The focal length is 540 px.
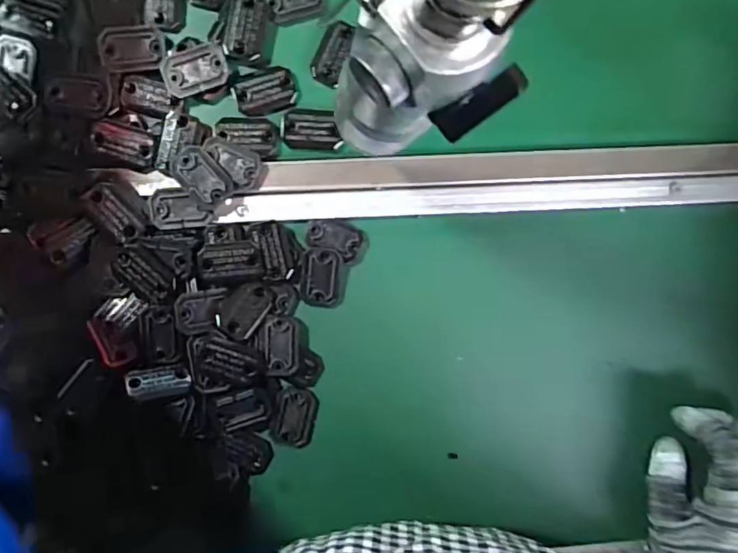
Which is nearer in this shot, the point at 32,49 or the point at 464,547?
the point at 464,547

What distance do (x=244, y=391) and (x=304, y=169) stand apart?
0.157 m

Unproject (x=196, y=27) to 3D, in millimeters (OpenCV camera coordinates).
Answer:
(-116, -167, 356)

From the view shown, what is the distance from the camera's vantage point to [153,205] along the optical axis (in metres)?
0.352

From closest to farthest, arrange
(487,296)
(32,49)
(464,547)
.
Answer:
(464,547), (32,49), (487,296)

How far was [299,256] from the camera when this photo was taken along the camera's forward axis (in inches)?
14.68

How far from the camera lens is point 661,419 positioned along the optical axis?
0.422 metres

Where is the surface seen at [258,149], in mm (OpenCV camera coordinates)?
(-76, -87, 364)

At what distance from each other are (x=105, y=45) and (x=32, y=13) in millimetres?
49

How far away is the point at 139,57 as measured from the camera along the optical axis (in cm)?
34.3

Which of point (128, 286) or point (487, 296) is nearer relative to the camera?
point (128, 286)

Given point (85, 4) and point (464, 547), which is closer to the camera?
point (464, 547)

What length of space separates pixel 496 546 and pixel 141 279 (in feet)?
0.852

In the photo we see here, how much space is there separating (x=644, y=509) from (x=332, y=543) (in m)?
0.246

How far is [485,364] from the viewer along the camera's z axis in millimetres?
481

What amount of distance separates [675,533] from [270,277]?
33.0cm

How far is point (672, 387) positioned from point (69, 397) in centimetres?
43.1

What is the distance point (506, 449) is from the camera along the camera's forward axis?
466mm

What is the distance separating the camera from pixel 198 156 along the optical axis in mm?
347

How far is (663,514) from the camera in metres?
0.398

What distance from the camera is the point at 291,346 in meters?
0.373

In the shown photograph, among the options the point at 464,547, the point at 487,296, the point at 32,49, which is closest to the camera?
the point at 464,547

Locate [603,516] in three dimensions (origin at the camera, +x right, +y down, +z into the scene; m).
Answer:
(0.172, 0.178, 0.420)
